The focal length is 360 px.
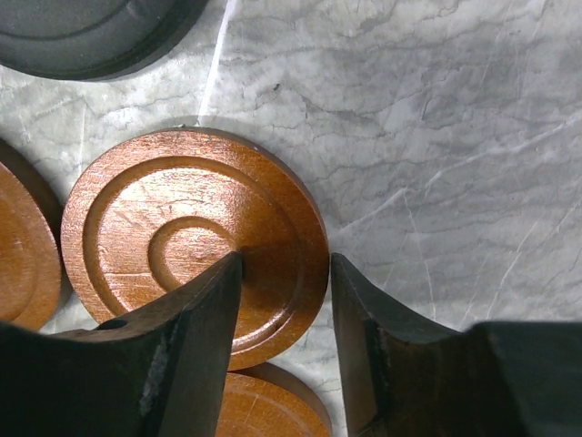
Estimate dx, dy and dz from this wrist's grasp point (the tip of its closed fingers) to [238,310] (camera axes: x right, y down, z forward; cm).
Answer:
(-2.0, 2.3, 0.7)

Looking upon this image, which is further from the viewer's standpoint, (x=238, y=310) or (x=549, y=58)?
(x=238, y=310)

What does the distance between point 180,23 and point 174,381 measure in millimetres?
105

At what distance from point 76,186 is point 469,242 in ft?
0.523

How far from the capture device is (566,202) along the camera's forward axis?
141mm

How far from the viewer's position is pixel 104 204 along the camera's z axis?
142 millimetres

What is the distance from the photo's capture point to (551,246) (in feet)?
0.484

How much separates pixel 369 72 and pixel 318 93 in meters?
0.019

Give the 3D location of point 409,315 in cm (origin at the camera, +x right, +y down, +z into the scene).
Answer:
(2.6, 2.3, 8.4)

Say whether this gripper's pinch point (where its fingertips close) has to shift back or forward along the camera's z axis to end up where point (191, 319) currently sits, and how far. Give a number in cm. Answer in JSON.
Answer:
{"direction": "back", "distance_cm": 6.5}

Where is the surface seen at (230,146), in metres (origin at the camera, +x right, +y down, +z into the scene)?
(-0.024, -0.025, 0.130)

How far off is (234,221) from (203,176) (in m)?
0.021

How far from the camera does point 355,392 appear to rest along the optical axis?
8.6 cm

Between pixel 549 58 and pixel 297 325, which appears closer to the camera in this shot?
pixel 549 58

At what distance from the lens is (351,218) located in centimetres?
14.7

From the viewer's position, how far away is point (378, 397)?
0.201 ft

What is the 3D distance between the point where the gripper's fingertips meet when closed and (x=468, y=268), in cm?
7.9

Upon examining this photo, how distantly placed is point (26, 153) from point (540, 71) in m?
0.196

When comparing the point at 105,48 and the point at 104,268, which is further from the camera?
the point at 104,268

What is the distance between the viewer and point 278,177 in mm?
133

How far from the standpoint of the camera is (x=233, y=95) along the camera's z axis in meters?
0.131

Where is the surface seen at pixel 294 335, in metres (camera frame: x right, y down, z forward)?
(-0.002, 0.052, 0.158)

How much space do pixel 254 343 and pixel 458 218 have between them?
0.103m

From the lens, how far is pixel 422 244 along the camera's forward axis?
15.0 cm

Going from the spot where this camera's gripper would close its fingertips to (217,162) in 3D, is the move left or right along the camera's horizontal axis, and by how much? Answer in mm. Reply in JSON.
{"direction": "left", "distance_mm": 24}
